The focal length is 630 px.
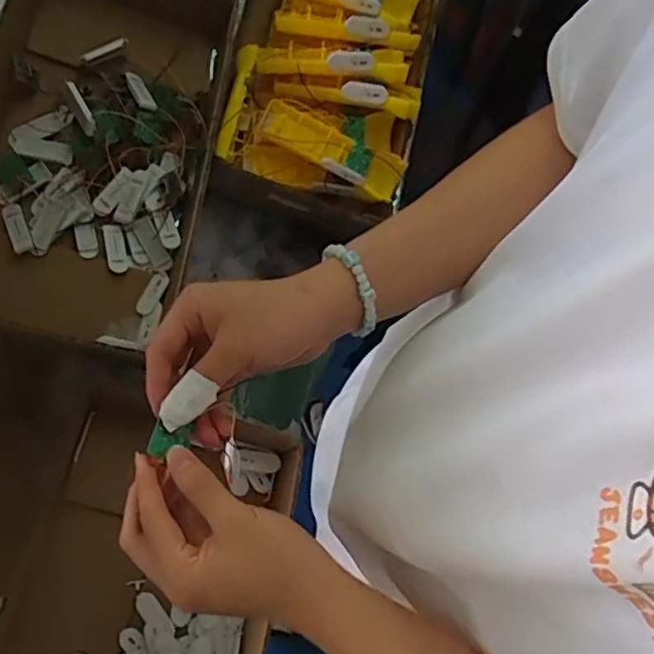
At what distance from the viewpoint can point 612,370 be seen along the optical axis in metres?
0.229

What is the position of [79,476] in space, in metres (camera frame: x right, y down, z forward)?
(-0.241, 0.144, 0.568)

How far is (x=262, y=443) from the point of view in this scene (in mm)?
636

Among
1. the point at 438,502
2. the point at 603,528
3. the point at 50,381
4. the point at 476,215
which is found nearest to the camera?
the point at 603,528

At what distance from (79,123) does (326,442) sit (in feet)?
1.363

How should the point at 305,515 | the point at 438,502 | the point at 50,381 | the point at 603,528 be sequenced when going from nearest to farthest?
the point at 603,528 < the point at 438,502 < the point at 305,515 < the point at 50,381

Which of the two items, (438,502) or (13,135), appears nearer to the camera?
(438,502)

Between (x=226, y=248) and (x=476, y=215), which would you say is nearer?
(x=476, y=215)

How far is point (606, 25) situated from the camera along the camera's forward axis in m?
0.374

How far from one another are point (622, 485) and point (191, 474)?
0.727 feet

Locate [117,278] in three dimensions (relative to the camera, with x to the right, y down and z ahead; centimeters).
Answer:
(-21.8, -4.9, 62.3)

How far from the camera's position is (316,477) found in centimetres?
52.2

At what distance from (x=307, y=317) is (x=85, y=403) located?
328 millimetres

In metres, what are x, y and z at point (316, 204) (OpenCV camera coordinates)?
(-0.018, -0.133, 0.707)

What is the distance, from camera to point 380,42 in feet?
2.441

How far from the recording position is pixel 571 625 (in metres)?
0.241

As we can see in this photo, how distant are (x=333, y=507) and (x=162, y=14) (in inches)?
22.40

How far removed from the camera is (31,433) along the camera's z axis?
1.997ft

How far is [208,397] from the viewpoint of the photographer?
374mm

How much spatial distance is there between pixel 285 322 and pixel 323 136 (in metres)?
0.375

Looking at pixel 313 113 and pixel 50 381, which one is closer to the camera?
pixel 50 381

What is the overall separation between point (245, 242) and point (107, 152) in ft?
0.594

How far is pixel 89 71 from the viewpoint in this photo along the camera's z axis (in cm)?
67.6
